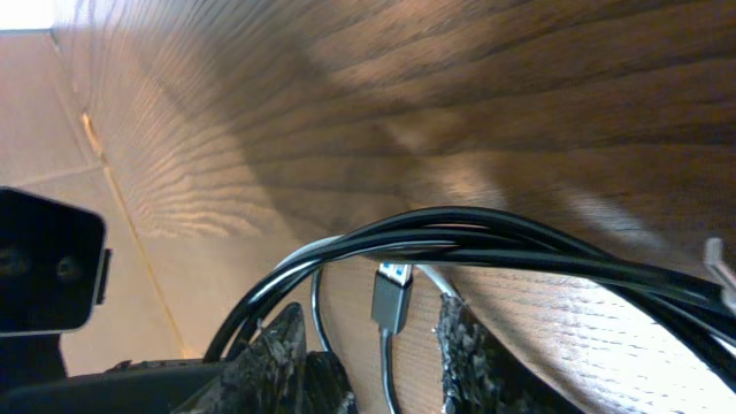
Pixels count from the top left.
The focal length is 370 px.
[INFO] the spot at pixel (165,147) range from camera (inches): 13.5
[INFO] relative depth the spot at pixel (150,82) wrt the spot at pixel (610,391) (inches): 8.3
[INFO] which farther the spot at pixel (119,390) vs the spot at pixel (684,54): spot at pixel (119,390)
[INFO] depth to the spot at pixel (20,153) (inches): 22.4
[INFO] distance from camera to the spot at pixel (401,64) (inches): 4.6
